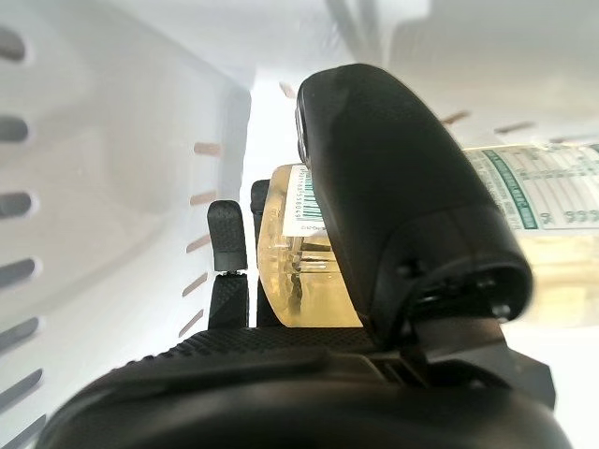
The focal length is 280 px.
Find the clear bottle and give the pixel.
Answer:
(299, 282)

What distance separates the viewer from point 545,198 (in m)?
0.076
